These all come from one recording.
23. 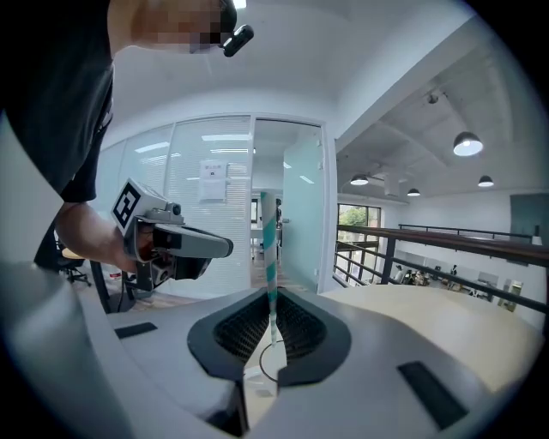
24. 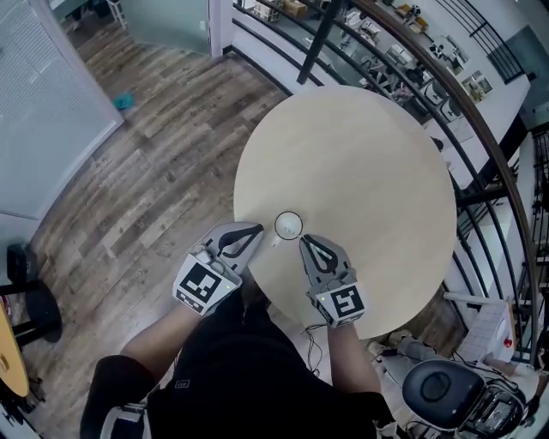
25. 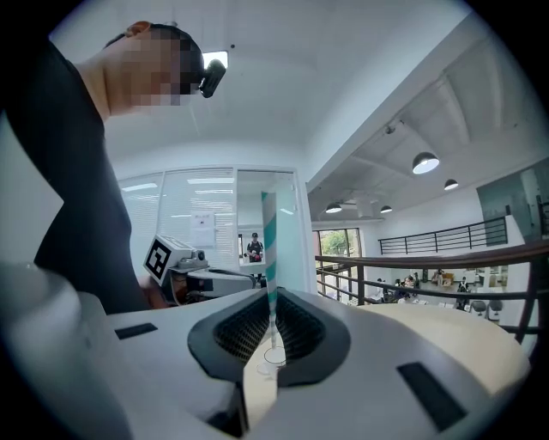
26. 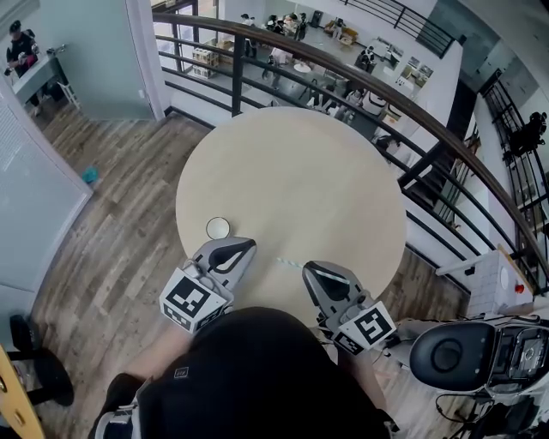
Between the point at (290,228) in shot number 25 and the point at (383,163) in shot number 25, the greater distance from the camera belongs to the point at (383,163) in shot number 25.
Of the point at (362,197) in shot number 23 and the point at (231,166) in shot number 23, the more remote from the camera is the point at (362,197) in shot number 23.
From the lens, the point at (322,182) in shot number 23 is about 1.5 metres away.
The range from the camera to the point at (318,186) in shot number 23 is 1.5 metres.
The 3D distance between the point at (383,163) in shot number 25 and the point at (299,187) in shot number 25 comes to 3.5 metres.
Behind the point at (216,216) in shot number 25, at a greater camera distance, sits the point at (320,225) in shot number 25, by 3.5 metres.
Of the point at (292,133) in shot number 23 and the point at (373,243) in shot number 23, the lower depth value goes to the point at (292,133) in shot number 23.
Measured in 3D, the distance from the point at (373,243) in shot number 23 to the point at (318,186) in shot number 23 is 5.7 metres.
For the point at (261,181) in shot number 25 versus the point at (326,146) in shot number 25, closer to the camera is the point at (326,146) in shot number 25.
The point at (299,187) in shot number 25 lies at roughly 1.9 metres from the camera.
